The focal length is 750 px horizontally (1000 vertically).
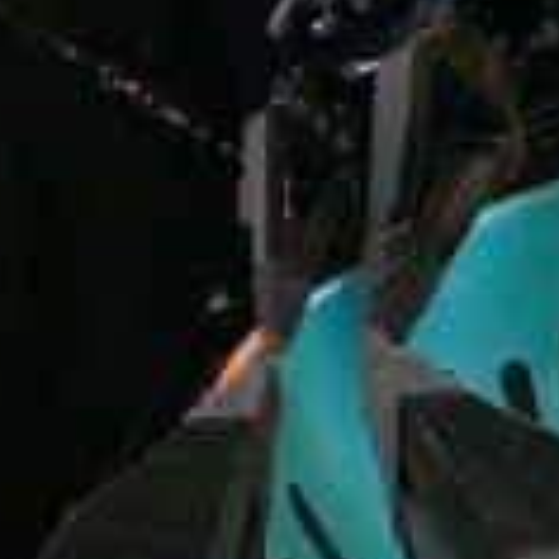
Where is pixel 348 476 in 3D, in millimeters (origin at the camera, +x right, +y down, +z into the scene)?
(34, 73, 370)

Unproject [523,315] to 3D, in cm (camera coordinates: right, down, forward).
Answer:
(11.9, 1.3, 35.8)

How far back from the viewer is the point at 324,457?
1.200 feet

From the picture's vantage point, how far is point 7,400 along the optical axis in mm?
496

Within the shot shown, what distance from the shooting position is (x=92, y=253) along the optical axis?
0.569 m

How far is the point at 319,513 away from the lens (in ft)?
1.180

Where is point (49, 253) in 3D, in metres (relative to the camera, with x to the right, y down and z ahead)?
(-0.165, -0.014, 0.539)

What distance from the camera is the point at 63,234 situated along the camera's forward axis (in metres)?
0.551

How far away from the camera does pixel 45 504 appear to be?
0.505 meters

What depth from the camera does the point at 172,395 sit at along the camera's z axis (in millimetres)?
595

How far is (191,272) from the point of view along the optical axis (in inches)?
25.62

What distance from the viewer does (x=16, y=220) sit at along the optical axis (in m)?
0.521
